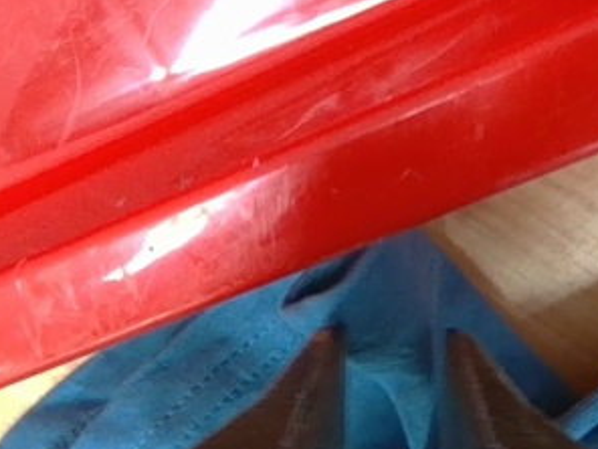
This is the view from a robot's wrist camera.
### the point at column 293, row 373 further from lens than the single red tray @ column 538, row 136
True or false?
True

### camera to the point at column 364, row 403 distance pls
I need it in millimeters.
Around 172 mm

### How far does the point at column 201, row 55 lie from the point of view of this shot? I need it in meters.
Around 0.173 m

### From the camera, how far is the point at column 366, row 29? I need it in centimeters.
Around 16.3 cm

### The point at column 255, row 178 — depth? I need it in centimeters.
Around 9.7 cm

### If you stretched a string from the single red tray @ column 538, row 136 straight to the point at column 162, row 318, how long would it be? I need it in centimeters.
Around 4.8 cm

